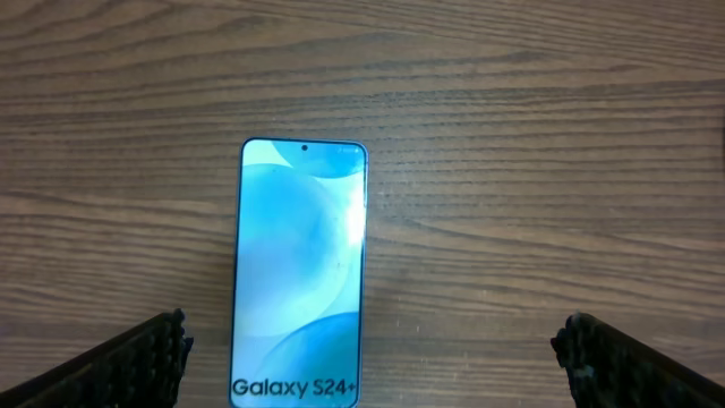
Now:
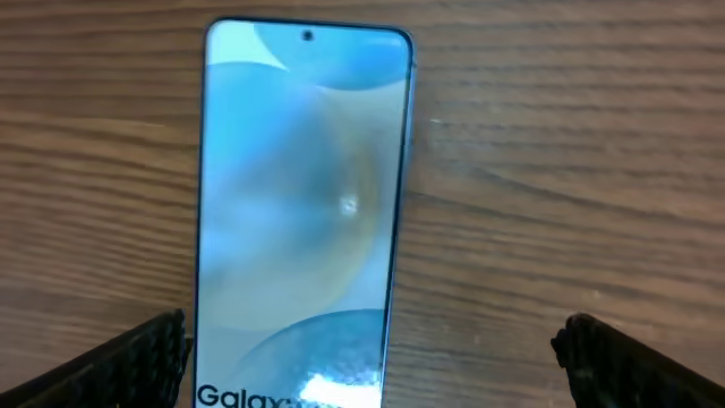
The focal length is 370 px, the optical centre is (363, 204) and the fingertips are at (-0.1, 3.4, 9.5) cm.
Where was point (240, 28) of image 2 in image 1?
[264, 144]
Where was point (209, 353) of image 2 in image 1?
[242, 354]
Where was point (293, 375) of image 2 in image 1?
[301, 363]
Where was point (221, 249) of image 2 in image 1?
[251, 283]
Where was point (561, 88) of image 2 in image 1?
[450, 172]
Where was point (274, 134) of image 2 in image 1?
[286, 206]
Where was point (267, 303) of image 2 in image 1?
[283, 315]
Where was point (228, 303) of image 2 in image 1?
[255, 318]
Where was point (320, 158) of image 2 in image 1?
[314, 220]
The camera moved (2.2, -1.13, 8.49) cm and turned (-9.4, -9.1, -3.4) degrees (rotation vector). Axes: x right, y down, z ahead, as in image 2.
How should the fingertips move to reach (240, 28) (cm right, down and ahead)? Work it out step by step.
Match in image 1: (264, 144)
Lens distortion: small
Without the rotation = (264, 144) rotated by (9.4, 9.1, 3.4) degrees = (328, 78)
Disparity in x = 328 - 240 = 88 px
Pixels from centre = 328 - 363 = -35 px
Depth = (focal length × move right - pixels from centre × move ahead) / disparity = (370 × 2.2 - (-35) × 8.49) / 88 = (814 - (-297.15)) / 88 = 1111.15 / 88 = 12.6 cm
Right of the camera = (x - centre x) × depth / focal length = (240 - 363) × 12.6 / 370 = -4.2 cm
Down from the camera = (y - centre y) × depth / focal length = (28 - 204) × 12.6 / 370 = -6.0 cm
From the fingertips = (right, down, depth) - fingertips = (-4.2, -6.0, 12.6) - (-0.1, 3.4, 9.5) = (-4.1, -9.4, 3.1) cm
Between the fingers? no
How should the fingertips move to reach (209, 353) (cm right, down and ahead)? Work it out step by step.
Match in image 1: (242, 354)
Lens distortion: small
Without the rotation = (242, 354) rotated by (9.4, 9.1, 3.4) degrees = (302, 278)
Disparity in x = 302 - 209 = 93 px
Pixels from centre = 302 - 363 = -61 px
Depth = (focal length × move right - pixels from centre × move ahead) / disparity = (370 × 2.2 - (-61) × 8.49) / 93 = (814 - (-517.89)) / 93 = 1331.89 / 93 = 14.3 cm
Right of the camera = (x - centre x) × depth / focal length = (209 - 363) × 14.3 / 370 = -6.0 cm
Down from the camera = (y - centre y) × depth / focal length = (353 - 204) × 14.3 / 370 = 5.8 cm
From the fingertips = (right, down, depth) - fingertips = (-6.0, 5.8, 14.3) - (-0.1, 3.4, 9.5) = (-5.9, 2.4, 4.8) cm
Between the fingers? no
